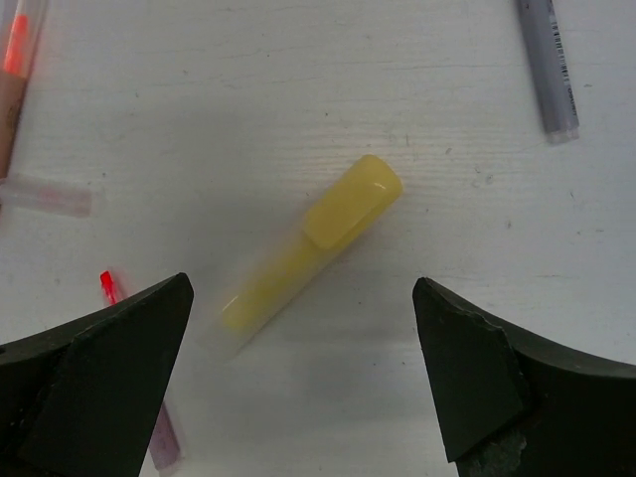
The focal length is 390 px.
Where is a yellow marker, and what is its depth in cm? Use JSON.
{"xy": [318, 238], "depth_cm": 16.8}
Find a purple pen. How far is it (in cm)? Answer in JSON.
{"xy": [163, 443], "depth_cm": 19.3}
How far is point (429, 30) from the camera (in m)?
0.170
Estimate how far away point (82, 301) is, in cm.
19.3
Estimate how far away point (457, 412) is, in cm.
10.8
